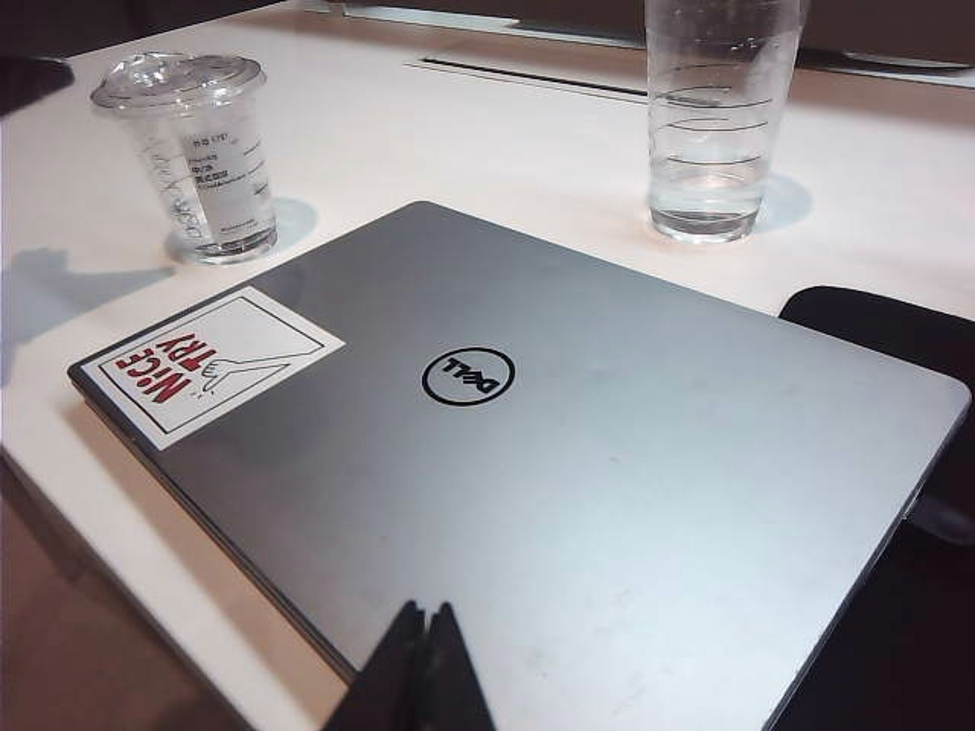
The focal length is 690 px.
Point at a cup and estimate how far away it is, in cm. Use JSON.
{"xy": [185, 105], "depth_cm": 37.2}
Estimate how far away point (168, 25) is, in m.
1.165
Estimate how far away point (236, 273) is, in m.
0.430
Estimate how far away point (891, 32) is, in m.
0.605
